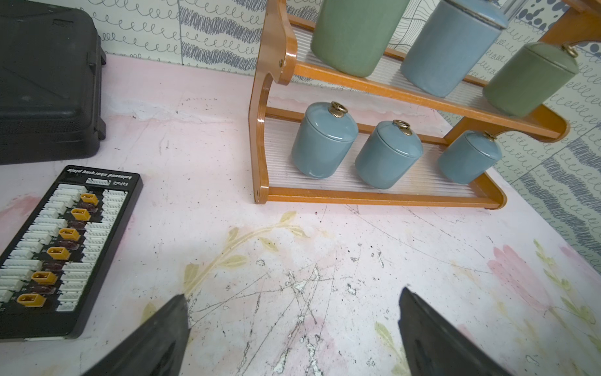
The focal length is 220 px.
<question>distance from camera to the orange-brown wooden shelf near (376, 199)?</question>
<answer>335 millimeters</answer>
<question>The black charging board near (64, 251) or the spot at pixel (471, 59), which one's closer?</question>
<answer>the black charging board near (64, 251)</answer>
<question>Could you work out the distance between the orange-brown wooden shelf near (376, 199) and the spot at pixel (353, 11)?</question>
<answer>226 millimeters</answer>
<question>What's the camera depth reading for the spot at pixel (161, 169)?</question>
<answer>272 millimeters</answer>
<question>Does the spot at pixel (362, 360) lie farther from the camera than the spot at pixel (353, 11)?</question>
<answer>yes</answer>
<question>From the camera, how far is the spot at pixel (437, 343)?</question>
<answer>74 millimeters</answer>
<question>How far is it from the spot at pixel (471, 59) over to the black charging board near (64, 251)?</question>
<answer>450 millimeters</answer>
